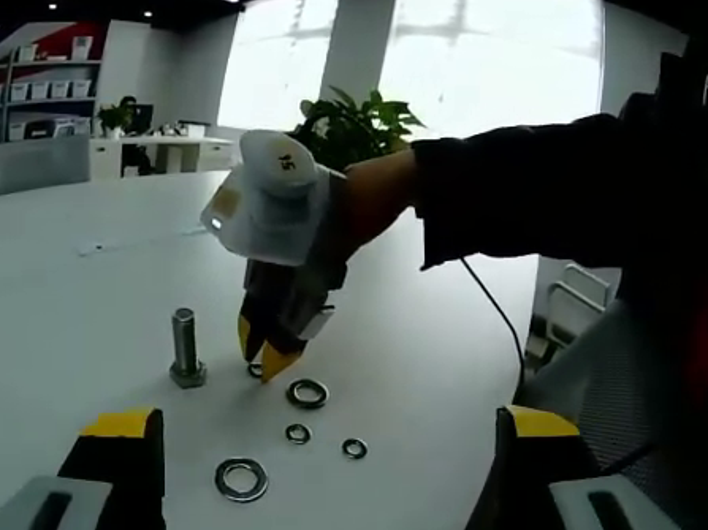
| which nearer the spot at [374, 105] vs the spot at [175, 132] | The spot at [374, 105]. |
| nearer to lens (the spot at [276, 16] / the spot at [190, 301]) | The spot at [190, 301]. |
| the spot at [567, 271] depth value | 5.2 feet. |
